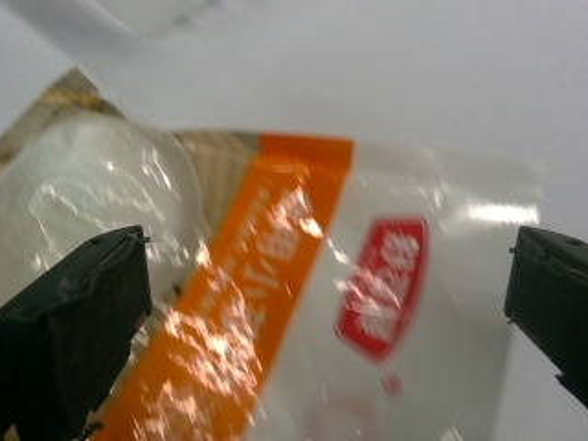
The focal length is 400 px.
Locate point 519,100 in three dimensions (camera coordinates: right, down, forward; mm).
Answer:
(125, -67, 221)

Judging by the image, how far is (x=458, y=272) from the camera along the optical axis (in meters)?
0.173

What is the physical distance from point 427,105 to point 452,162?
3.7cm

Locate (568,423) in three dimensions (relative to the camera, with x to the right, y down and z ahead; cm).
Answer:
(10.5, 7.8, 15.2)

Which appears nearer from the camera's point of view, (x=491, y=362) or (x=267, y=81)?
(x=491, y=362)

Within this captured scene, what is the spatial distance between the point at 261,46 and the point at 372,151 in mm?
89

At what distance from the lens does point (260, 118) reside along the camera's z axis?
20.2cm

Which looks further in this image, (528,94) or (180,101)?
(528,94)

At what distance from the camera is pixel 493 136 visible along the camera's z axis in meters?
0.208

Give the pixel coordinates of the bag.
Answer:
[291,304]

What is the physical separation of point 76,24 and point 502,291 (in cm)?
25.6

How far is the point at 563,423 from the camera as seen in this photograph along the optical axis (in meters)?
0.152

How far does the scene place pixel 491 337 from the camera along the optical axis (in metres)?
0.162

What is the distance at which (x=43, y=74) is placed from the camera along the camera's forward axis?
0.203 m

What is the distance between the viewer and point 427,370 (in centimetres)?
15.3

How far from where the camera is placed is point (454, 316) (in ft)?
0.536

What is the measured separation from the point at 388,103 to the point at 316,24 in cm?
6.8

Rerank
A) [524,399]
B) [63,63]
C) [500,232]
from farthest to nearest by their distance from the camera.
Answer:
[63,63]
[500,232]
[524,399]
